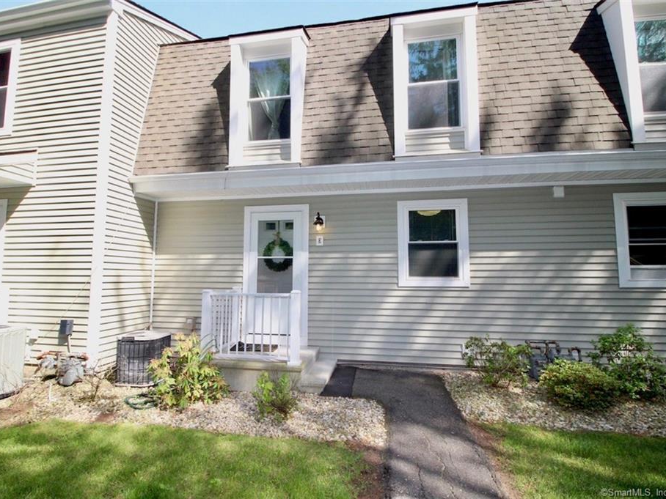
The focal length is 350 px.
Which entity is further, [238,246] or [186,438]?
[238,246]

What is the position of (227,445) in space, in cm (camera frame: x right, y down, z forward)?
(-101, 189, 338)

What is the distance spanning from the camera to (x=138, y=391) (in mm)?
4809

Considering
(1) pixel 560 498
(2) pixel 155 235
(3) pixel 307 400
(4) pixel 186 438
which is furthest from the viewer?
(2) pixel 155 235

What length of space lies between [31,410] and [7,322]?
7.40ft

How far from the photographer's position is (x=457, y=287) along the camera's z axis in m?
5.80

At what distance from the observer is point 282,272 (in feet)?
20.7

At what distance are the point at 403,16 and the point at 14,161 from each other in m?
6.38

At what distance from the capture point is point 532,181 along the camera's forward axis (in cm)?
555

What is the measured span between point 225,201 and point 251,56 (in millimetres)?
2660

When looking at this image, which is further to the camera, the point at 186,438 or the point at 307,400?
the point at 307,400

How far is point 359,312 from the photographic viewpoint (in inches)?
237

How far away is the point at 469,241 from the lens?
583cm

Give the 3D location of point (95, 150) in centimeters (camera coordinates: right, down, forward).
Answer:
(-373, -156, 547)

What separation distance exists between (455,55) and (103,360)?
24.3 ft

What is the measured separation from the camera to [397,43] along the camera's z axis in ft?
19.0

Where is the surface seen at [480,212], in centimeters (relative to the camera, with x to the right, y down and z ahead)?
(241, -61, 584)

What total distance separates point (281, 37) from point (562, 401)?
682cm

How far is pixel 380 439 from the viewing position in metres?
3.58

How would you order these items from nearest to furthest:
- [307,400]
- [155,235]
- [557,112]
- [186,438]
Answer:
1. [186,438]
2. [307,400]
3. [557,112]
4. [155,235]

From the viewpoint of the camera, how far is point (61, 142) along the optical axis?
565 cm

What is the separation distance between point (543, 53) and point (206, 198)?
6184 mm

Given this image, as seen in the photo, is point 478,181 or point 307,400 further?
point 478,181
